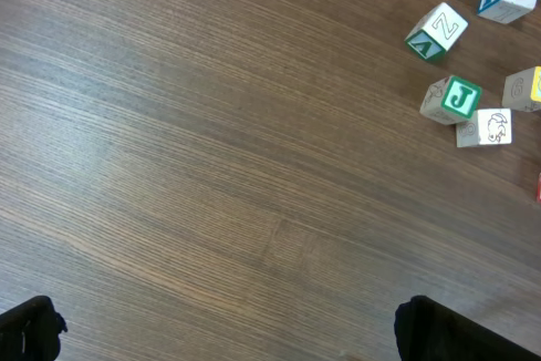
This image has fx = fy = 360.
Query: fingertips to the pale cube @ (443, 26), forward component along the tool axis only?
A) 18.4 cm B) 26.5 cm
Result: B
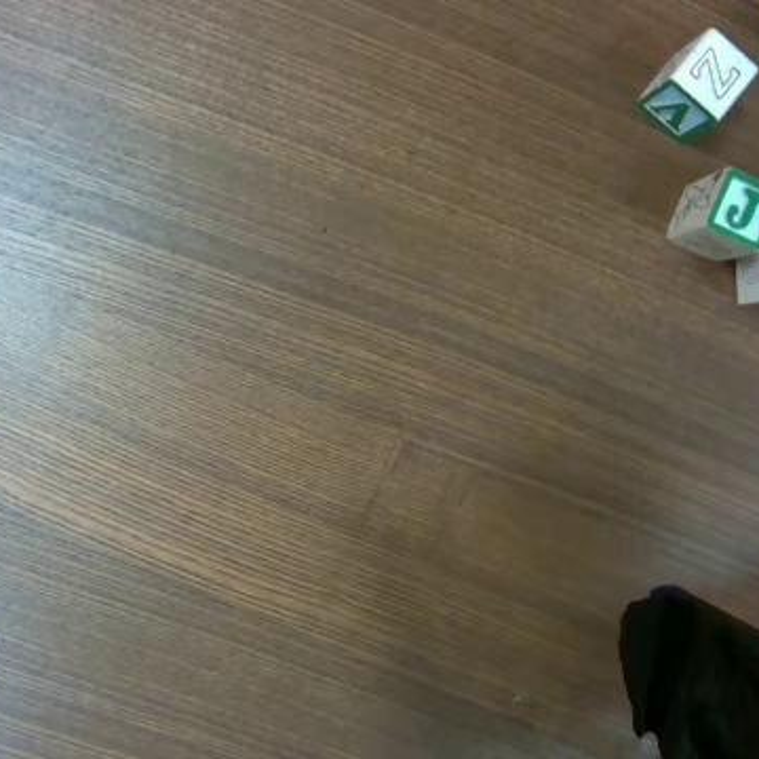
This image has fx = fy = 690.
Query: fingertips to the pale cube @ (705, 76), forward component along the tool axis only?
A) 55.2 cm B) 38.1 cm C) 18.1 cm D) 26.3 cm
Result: D
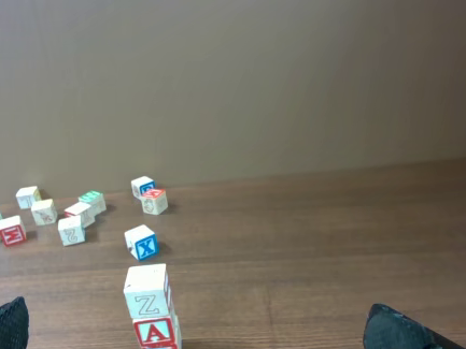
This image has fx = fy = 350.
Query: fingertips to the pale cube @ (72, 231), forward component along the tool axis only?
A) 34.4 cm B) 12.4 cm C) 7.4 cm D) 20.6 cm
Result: A
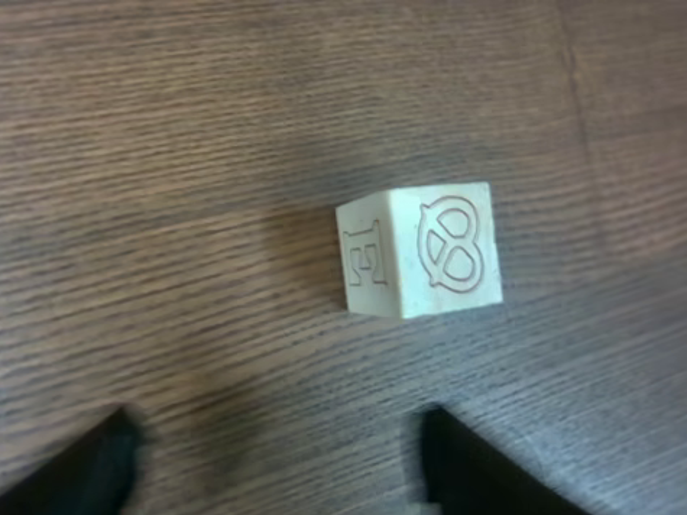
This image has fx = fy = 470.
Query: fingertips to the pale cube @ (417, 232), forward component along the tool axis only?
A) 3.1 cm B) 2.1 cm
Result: A
